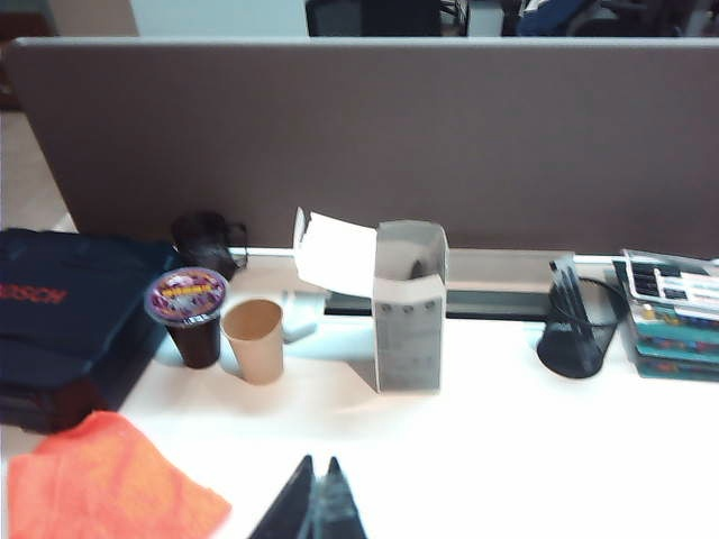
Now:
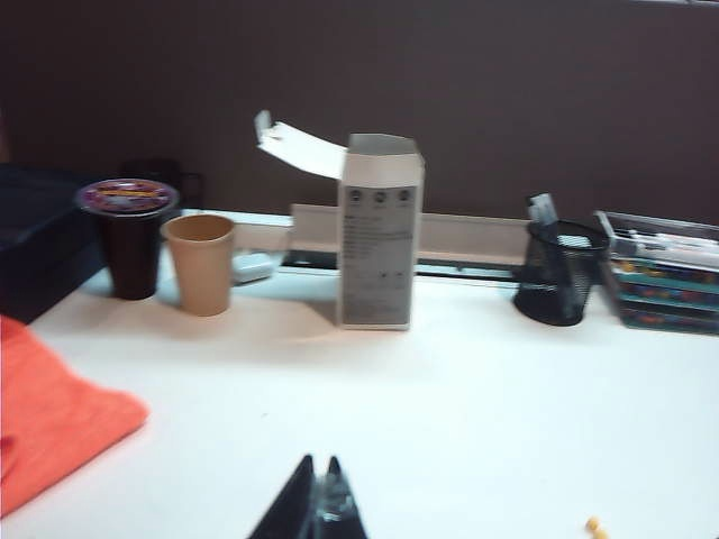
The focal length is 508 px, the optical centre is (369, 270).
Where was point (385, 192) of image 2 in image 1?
[412, 306]
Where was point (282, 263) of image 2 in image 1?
[324, 311]
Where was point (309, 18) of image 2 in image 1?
[333, 84]
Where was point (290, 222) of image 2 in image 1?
hidden
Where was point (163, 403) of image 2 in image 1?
[241, 491]
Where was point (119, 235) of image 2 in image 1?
[186, 333]
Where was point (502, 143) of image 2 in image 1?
[529, 183]
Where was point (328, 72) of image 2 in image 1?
[355, 130]
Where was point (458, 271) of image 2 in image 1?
[487, 310]
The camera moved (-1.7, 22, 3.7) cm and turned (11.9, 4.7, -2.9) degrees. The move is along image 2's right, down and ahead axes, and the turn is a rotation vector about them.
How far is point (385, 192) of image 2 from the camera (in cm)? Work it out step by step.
In image 1: (412, 306)
Lens distortion: small
Corrected for the turn = (412, 306) rotated by (-11.9, -4.7, 2.9) degrees = (366, 416)
Parallax in y = 416 - 192 = 224 px
Pixels from centre = 416 - 270 = 146 px
Depth = (focal length * move down - pixels from centre * move ahead) / parallax = (508 * 22 - 146 * 3.7) / 224 = (11176 - 540.2) / 224 = 10635.8 / 224 = 47.5 cm
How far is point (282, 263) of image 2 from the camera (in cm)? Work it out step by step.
In image 1: (324, 311)
Lens distortion: small
Corrected for the turn = (324, 311) rotated by (-11.9, -4.7, 2.9) degrees = (274, 418)
Parallax in y = 418 - 263 = 155 px
Pixels from centre = 418 - 270 = 148 px
Depth = (focal length * move down - pixels from centre * move ahead) / parallax = (508 * 22 - 148 * 3.7) / 155 = (11176 - 547.6) / 155 = 10628.4 / 155 = 68.6 cm
